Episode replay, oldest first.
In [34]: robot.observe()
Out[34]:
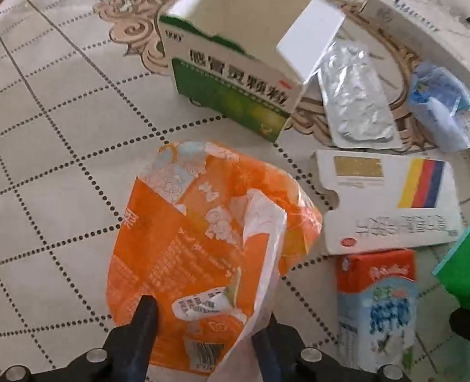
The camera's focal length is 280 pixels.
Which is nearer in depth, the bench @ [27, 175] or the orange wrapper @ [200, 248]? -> The orange wrapper.
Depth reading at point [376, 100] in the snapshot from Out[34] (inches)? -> 9.3 inches.
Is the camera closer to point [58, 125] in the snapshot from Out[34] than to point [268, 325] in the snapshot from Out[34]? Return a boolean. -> False
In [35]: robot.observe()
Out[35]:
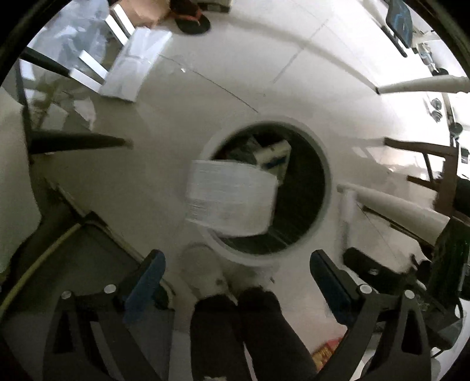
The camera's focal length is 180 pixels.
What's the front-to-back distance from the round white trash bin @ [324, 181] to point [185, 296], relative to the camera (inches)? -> 12.1 inches.
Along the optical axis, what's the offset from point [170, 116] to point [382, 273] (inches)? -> -13.1 inches.
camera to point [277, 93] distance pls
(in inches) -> 18.6 inches.
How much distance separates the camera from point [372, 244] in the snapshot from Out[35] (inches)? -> 29.7 inches.
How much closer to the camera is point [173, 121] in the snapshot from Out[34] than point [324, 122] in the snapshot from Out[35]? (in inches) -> 12.3 inches.
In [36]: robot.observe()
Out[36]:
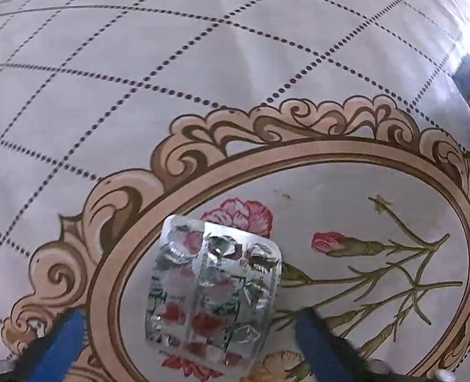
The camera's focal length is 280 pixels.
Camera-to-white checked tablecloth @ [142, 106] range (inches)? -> 6.2 inches.
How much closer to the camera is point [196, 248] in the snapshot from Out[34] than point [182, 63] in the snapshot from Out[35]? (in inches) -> 11.1 inches.
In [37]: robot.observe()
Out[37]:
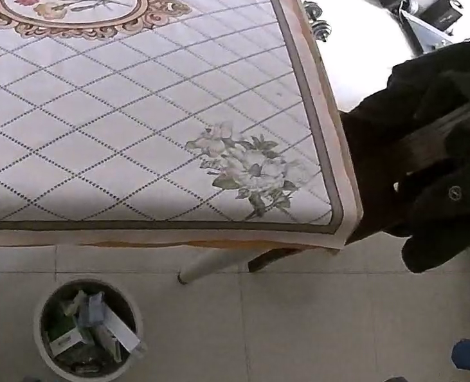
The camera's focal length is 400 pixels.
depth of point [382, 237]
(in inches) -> 62.8 inches.
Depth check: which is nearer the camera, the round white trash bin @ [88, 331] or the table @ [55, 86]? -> The table.
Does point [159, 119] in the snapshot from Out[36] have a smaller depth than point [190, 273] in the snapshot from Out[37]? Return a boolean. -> True
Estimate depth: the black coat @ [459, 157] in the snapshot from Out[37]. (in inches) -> 37.5 inches.
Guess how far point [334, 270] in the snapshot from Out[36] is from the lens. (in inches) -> 5.6 inches.
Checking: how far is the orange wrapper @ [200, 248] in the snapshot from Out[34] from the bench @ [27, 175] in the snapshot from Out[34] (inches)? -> 7.3 inches.
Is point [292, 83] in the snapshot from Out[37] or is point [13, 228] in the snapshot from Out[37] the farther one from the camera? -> Point [292, 83] in the snapshot from Out[37].
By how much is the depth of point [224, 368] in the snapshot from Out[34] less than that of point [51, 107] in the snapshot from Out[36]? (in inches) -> 2.6 inches.
